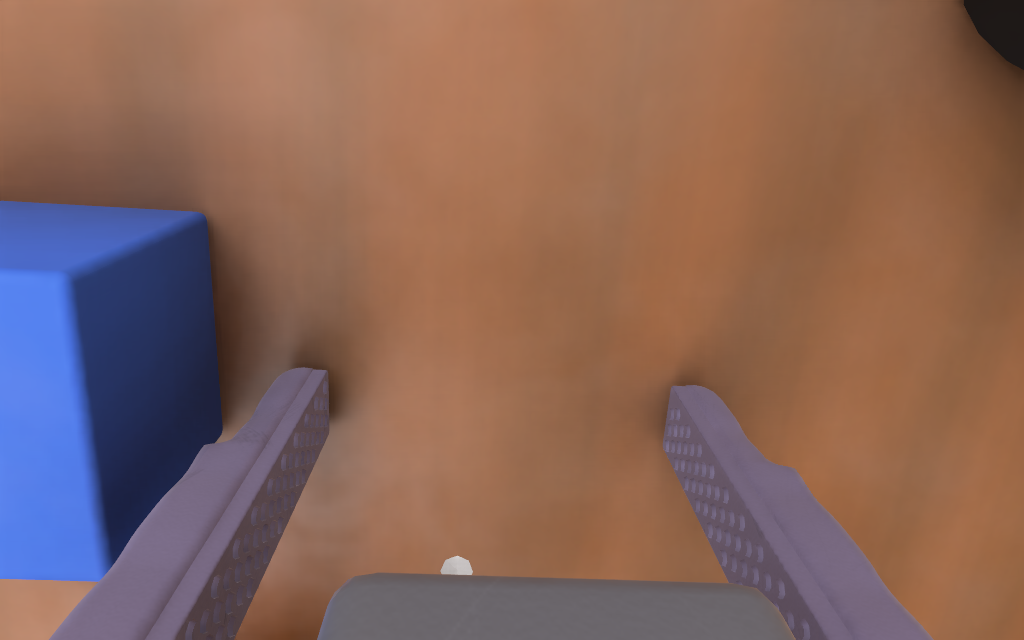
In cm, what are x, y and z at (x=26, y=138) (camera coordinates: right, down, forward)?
(-10.3, -3.8, 14.7)

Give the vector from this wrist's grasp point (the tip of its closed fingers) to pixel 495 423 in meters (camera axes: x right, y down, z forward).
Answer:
(-0.001, 0.004, 0.004)

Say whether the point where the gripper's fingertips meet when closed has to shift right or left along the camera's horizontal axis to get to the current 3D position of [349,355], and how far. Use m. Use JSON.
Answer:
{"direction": "left", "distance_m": 0.036}

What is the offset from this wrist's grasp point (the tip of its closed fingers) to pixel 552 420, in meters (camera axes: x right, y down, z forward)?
(0.013, 0.003, 0.005)

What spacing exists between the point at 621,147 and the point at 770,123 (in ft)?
0.11

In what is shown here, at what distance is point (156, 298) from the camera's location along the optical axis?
0.425 feet

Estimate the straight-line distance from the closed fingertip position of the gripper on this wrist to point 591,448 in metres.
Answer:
0.03

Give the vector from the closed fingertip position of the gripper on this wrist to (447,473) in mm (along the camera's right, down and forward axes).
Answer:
(-13, 17, 8)

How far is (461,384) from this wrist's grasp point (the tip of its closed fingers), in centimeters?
1.1

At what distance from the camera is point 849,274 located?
16.3 cm

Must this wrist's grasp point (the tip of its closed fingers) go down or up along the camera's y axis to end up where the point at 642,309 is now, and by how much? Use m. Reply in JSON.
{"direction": "up", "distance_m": 0.024}

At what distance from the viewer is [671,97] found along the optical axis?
0.15 metres

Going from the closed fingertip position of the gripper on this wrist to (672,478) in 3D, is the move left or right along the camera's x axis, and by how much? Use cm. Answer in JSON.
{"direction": "right", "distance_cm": 4.4}

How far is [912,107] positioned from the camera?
151 millimetres

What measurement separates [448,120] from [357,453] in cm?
8.4

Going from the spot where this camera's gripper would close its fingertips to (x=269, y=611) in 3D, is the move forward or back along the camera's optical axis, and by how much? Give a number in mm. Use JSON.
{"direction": "forward", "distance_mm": 20}

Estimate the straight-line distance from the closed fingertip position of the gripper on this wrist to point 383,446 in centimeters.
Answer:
3.1

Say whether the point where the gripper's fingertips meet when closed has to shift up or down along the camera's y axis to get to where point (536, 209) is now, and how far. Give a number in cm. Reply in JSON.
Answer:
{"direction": "up", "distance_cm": 4.6}

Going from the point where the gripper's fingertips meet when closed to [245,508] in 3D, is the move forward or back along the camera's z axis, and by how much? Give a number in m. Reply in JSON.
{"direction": "back", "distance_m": 0.059}

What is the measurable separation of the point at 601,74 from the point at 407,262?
0.06 m
